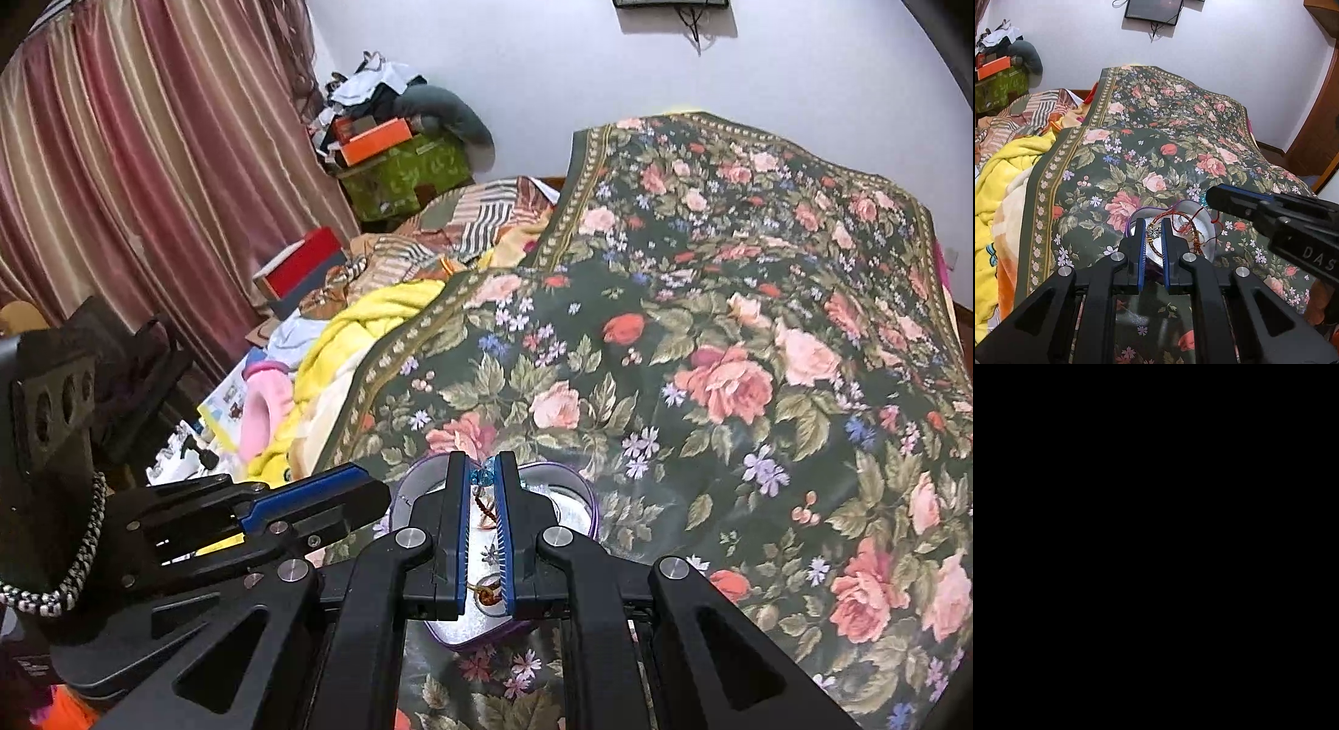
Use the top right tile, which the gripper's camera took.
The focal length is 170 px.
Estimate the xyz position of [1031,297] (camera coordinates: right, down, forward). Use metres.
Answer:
(-0.051, 0.047, 0.044)

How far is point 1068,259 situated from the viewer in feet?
0.502

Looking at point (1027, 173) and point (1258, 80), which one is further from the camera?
point (1258, 80)

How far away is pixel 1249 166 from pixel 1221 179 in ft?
0.402

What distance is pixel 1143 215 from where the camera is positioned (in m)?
0.176

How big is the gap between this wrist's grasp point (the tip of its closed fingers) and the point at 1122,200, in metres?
0.087

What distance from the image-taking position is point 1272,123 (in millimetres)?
1651

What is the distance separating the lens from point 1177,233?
0.178 meters

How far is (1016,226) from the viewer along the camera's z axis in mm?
173

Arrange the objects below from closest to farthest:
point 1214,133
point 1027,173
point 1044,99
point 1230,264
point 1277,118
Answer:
1. point 1230,264
2. point 1027,173
3. point 1214,133
4. point 1044,99
5. point 1277,118

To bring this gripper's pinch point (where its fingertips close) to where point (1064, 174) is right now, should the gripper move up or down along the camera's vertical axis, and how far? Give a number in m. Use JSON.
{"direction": "up", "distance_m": 0.044}

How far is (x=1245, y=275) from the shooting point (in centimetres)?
6.1

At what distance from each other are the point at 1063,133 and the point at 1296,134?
2.514 m

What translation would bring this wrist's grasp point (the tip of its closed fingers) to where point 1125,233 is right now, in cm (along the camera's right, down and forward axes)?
(-3.3, 2.2, 4.8)

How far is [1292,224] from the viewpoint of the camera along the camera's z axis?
0.064 m

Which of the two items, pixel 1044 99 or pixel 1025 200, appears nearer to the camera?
pixel 1025 200

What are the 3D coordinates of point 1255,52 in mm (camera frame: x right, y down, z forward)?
(918, -1194, 1053)

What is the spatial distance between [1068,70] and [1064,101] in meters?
0.692

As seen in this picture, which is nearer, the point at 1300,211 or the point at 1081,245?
the point at 1300,211

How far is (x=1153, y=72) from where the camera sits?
65.3cm

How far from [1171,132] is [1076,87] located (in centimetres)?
136.2

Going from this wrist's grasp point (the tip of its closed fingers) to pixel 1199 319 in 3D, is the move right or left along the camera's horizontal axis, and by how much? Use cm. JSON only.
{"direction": "right", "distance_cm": 1.7}

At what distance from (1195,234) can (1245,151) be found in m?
0.561

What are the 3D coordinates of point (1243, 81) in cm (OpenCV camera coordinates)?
(83.0, -95.9, 129.6)

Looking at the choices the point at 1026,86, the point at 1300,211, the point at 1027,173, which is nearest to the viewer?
the point at 1300,211

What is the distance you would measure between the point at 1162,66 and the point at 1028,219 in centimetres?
145.9

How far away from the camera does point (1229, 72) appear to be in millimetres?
1237
